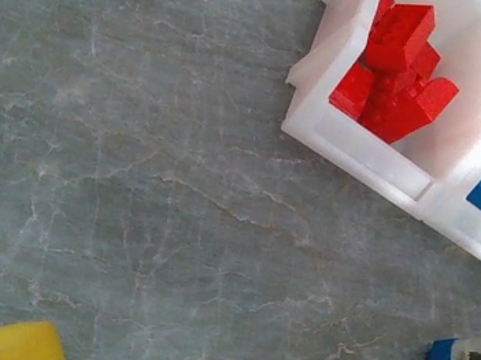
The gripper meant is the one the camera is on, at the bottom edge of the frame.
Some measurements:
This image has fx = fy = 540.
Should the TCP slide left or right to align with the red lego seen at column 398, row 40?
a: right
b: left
a
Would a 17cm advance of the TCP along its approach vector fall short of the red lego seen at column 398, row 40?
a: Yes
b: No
a
